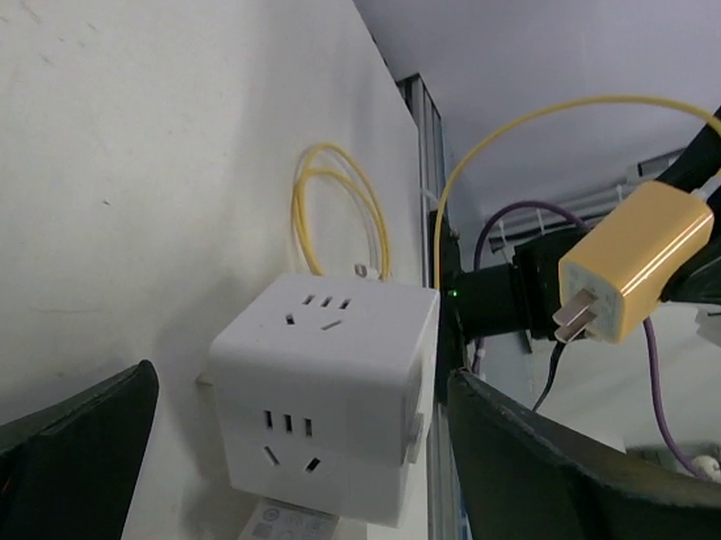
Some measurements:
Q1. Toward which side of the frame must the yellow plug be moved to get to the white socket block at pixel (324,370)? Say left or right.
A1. left

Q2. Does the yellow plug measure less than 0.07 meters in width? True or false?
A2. true

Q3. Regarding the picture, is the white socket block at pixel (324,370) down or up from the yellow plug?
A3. down

